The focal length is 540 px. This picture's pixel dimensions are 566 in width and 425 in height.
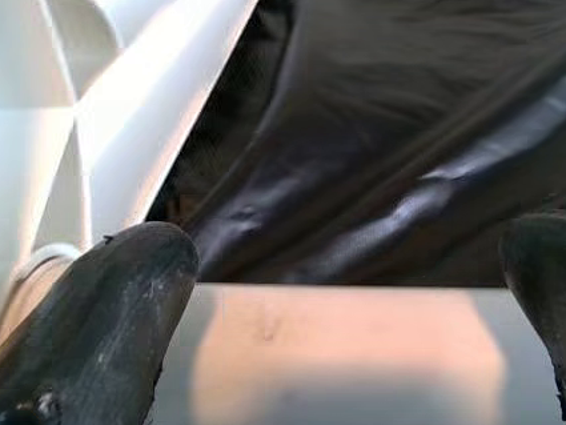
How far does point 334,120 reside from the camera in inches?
10.41

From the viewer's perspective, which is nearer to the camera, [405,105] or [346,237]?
[346,237]

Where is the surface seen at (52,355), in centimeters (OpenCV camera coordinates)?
(-2.6, 1.6, 6.3)

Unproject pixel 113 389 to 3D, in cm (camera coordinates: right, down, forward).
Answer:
(-2.1, 2.2, 6.8)

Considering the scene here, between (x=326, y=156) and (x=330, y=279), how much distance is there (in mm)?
80

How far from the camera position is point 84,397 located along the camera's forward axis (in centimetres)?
6.3

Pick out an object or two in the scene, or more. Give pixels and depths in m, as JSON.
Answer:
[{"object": "white rail", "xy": [333, 365], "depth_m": 0.102}]

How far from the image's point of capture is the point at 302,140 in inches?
9.91

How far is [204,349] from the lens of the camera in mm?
104

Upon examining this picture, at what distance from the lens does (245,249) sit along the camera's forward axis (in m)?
0.192

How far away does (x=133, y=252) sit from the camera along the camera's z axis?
3.21 inches

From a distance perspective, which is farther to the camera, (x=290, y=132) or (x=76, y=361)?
(x=290, y=132)

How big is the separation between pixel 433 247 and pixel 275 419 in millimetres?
103

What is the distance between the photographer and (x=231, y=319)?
107 mm

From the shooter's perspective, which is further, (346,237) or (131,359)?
(346,237)

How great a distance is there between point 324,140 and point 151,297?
0.181m

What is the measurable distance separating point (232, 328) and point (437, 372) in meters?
0.040

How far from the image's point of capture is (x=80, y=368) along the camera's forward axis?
0.208 ft
